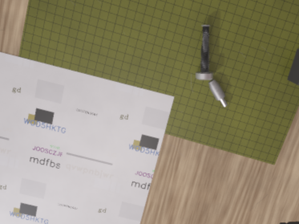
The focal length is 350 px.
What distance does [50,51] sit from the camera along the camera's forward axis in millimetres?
385

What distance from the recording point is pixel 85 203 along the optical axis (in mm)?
430

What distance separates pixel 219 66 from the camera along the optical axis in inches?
14.88

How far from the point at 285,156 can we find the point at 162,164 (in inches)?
5.72

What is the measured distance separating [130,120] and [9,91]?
0.139m

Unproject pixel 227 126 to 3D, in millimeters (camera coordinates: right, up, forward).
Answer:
(89, -17, 395)

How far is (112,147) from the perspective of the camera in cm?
40.9

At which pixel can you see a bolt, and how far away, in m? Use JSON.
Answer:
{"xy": [204, 55], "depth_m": 0.363}

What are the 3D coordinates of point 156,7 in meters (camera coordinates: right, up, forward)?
(0.008, 0.109, 0.366)

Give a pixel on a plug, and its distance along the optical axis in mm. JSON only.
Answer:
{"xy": [217, 91], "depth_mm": 374}

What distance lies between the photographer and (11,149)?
16.41 inches

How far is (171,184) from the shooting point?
417 millimetres

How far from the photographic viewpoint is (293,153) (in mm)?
399

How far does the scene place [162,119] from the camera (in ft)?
1.302
